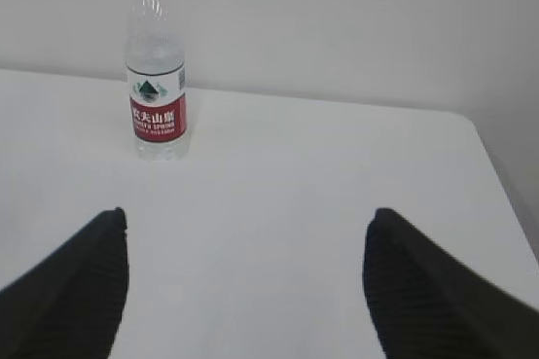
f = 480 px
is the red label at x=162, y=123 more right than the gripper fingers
No.

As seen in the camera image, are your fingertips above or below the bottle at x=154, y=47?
The fingertips appear below the bottle at x=154, y=47 in the camera image.

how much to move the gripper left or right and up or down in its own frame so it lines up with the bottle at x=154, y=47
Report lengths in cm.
Aligning the claw with the bottle at x=154, y=47 in the tool frame takes 8.5 cm to the left and 5.5 cm down.

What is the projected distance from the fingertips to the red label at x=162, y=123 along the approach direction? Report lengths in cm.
39.0 cm.

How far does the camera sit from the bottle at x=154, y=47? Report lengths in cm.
Its depth is about 49.1 cm.

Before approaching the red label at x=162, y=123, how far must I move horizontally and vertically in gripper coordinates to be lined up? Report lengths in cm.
Aligning the claw with the red label at x=162, y=123 in the gripper's own frame takes 8.3 cm to the left and 14.3 cm down.

